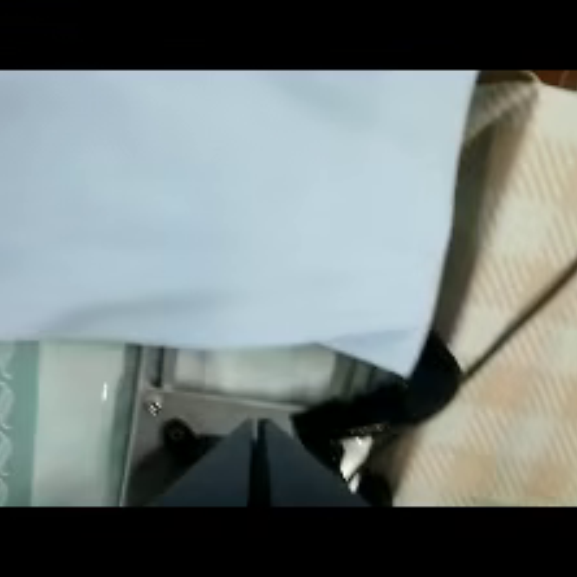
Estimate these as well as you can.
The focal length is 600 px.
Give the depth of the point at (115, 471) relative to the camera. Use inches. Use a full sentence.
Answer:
Looking through the camera, the point at (115, 471) is about 16.1 inches away.
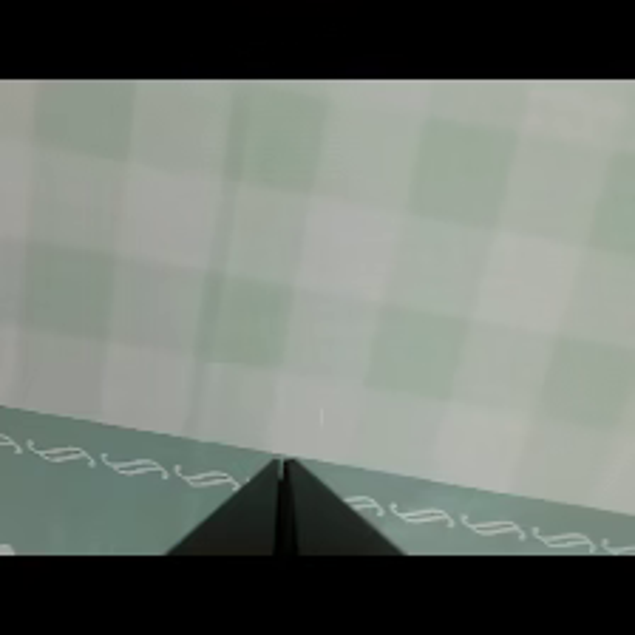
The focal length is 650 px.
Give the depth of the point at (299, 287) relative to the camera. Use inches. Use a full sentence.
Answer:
Looking through the camera, the point at (299, 287) is about 11.7 inches away.
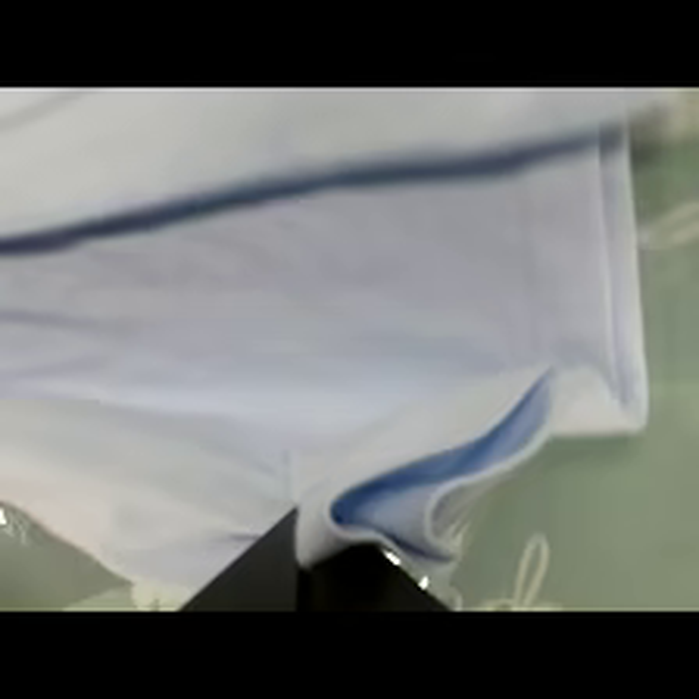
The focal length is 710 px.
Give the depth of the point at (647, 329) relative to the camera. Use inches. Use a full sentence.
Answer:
Looking through the camera, the point at (647, 329) is about 7.8 inches away.
